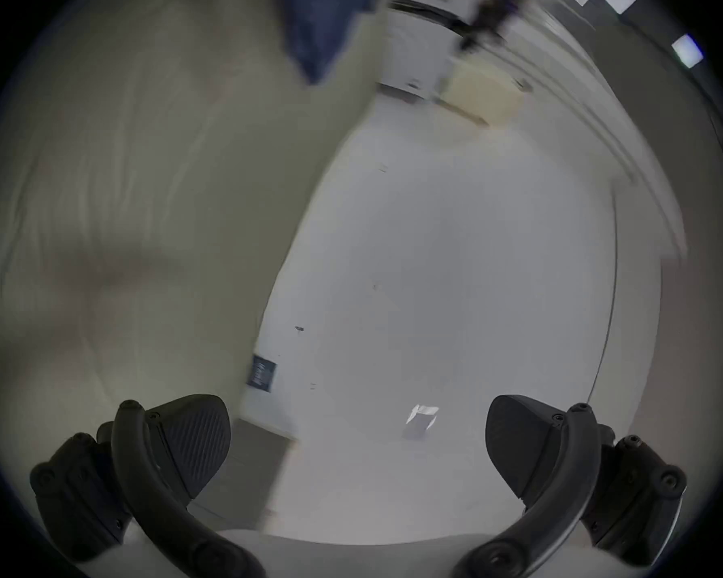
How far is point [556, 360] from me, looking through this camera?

113.7 cm or so.

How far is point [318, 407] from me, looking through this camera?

107.9 cm or so.

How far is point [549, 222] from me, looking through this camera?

119.9 cm or so.

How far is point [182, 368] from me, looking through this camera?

41.9 cm or so.

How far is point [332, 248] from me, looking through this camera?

112.8 cm or so.

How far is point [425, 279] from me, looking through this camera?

114.4 cm or so.

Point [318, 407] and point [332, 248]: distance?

About 81.9 cm.

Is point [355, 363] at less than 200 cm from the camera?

yes

